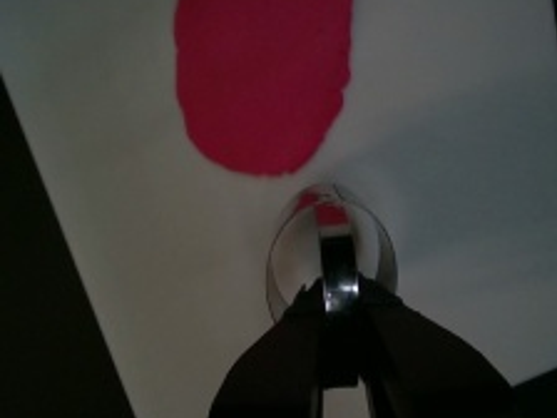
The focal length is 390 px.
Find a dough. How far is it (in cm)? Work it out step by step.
Position in the image: (259, 46)
Opposite edges: (177, 54), (349, 54)
Span in the image = 349 - 177 = 172 px
True span ≈ 8.1 cm
Distance = focal length × true span / span in the image = 390 × 8.1 / 172 = 18.4 cm
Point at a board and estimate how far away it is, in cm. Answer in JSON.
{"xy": [473, 157], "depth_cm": 20.1}
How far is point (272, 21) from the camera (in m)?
0.181
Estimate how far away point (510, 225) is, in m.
0.209
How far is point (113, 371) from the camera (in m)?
0.210
